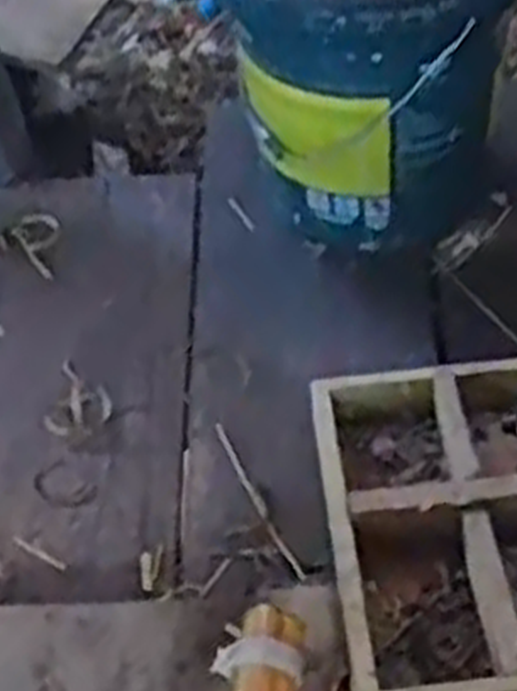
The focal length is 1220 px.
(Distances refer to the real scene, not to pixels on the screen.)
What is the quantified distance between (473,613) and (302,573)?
0.563 ft

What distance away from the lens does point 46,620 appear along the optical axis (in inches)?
40.58

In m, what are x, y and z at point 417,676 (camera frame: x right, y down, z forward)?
(0.124, 0.258, 0.926)

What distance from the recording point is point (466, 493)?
989mm

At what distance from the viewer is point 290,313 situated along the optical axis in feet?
4.300

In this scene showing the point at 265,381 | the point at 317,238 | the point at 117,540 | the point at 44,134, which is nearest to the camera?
the point at 117,540

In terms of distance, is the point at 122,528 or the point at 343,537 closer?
the point at 343,537

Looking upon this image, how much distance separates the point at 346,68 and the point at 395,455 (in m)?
0.365

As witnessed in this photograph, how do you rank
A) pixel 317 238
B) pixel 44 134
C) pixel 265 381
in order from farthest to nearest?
pixel 44 134 → pixel 317 238 → pixel 265 381

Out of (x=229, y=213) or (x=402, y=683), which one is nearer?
(x=402, y=683)

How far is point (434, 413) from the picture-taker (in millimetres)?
1125

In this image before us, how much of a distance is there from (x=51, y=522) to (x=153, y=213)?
43.0 centimetres

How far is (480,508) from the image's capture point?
98.1 cm

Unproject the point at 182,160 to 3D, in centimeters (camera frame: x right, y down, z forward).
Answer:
(-10.6, -25.8, 175.5)

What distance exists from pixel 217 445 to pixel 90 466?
0.122m

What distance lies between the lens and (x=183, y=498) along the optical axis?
1130mm

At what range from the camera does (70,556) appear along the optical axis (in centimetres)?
110.1

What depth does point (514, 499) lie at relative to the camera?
1.003 meters

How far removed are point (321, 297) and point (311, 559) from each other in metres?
0.351

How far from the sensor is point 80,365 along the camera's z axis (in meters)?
1.236

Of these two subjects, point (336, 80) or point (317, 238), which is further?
point (317, 238)

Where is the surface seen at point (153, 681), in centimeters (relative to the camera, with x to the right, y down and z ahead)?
(-8.5, 27.2, 97.3)

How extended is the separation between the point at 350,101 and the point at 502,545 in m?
0.463
